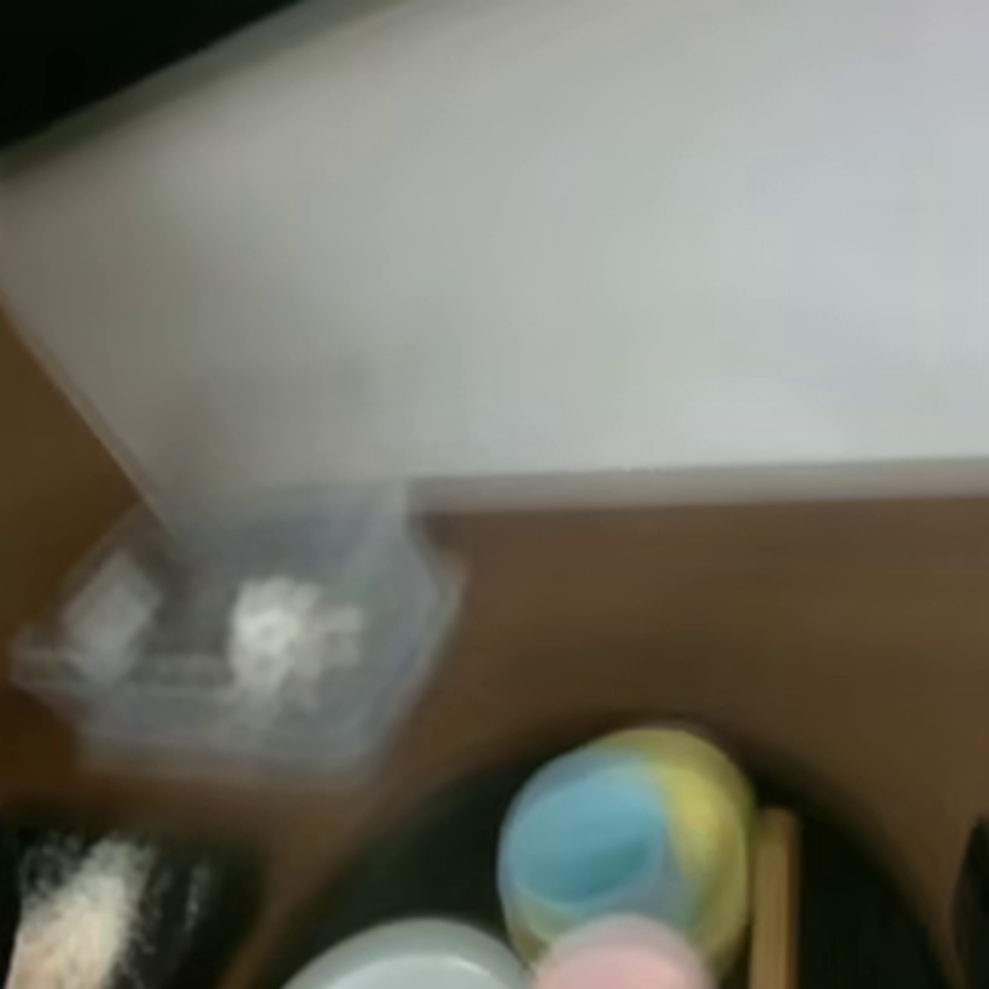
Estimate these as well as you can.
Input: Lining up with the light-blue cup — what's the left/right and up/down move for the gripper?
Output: Right by 4.5 centimeters, down by 25.1 centimeters
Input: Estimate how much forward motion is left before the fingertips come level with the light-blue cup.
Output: About 25.0 centimeters
